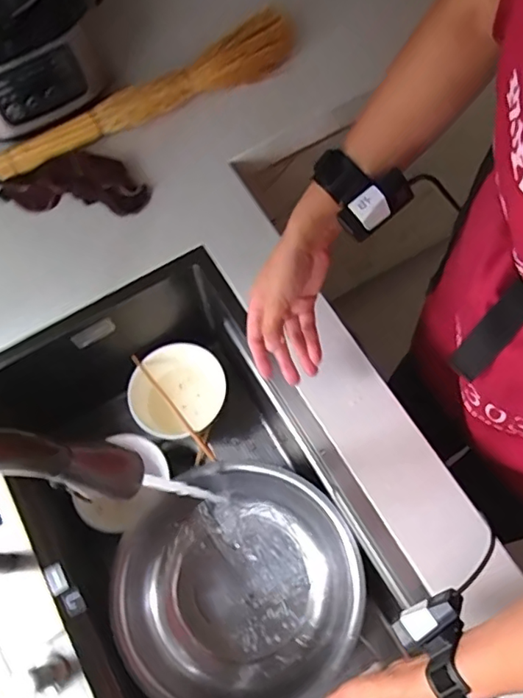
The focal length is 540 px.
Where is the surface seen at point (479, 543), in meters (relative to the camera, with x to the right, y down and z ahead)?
(0.236, 0.213, 0.564)

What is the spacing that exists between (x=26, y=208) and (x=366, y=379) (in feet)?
1.811

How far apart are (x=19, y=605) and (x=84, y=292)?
15.94 inches

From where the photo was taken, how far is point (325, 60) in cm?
123.8

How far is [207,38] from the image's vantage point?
111.8cm

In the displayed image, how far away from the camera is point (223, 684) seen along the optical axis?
66.1cm

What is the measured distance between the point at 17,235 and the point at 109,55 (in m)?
0.385

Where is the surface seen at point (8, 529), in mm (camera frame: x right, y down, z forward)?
(-306, 221, 647)

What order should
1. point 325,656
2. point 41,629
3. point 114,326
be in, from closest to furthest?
point 41,629 → point 325,656 → point 114,326

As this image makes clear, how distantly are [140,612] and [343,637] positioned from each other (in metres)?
0.269

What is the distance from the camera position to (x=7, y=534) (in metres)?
0.645

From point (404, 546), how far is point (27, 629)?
1.443 feet

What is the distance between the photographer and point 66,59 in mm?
782

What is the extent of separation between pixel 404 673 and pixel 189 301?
566 mm

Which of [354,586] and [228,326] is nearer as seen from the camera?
[354,586]

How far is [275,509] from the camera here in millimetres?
812

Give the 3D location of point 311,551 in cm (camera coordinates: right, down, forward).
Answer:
(7.5, 30.6, 78.1)

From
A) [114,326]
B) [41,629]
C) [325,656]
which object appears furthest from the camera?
[114,326]

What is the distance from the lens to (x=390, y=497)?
0.622 m

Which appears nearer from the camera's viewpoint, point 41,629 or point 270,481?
point 41,629

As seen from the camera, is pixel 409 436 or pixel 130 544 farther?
pixel 130 544

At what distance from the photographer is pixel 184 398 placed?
901mm

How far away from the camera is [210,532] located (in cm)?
80.4
